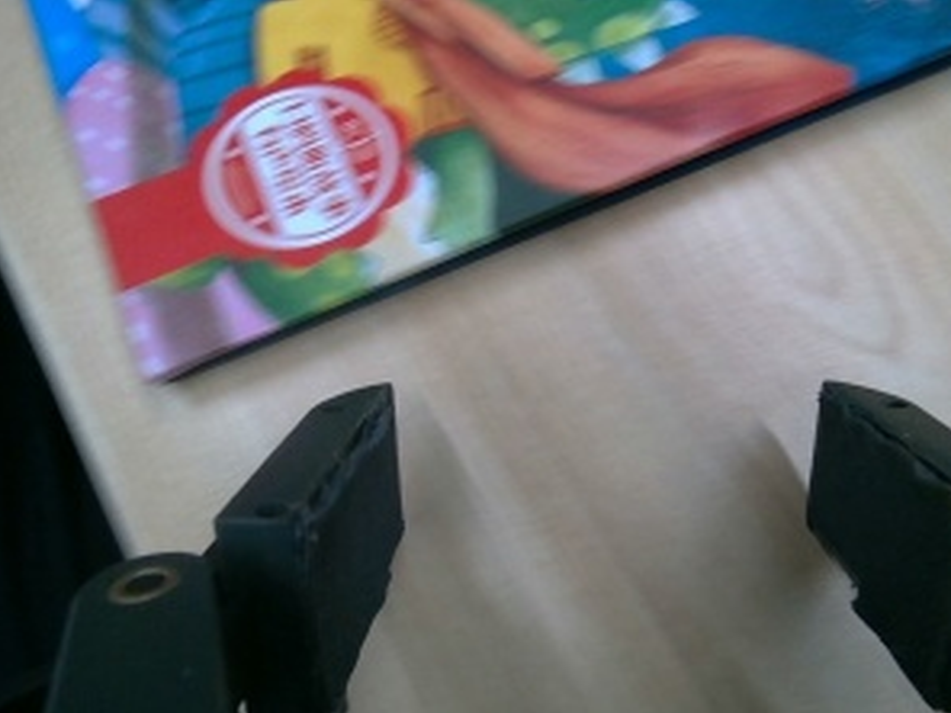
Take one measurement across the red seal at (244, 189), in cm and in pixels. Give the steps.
Actual size: about 5.4 cm
Edge pixels: (110, 240), (402, 131)
Apparent size = sqrt((402 - 110)^2 + (240 - 131)^2) = 312 px
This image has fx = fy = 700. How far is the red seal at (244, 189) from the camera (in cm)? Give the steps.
Distance = focal length * actual size / apparent size = 700 * 5.4 / 312 = 12.1 cm
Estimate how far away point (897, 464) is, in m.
0.07
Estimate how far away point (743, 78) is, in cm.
13.0
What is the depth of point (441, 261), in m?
0.12
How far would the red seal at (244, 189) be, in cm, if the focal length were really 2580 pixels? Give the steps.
Distance = focal length * actual size / apparent size = 2580 * 5.4 / 312 = 44.7 cm
